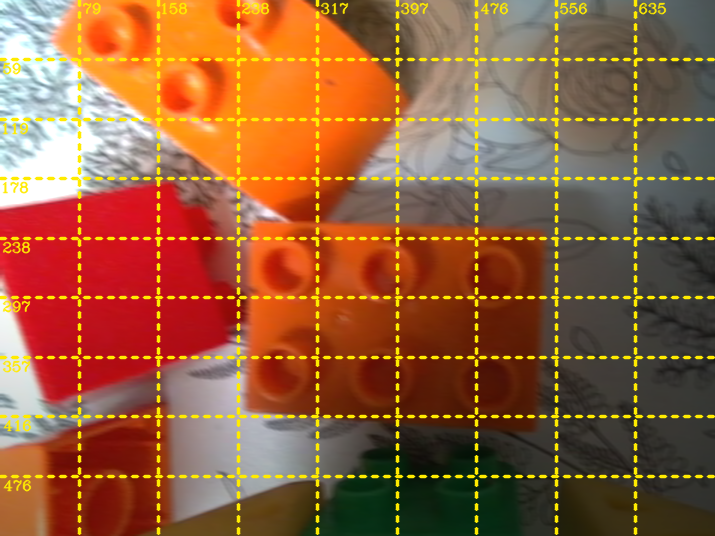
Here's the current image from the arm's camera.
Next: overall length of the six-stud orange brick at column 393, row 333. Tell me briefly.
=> Looks like 47 millimeters.
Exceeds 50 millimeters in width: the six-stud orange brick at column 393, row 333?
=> no
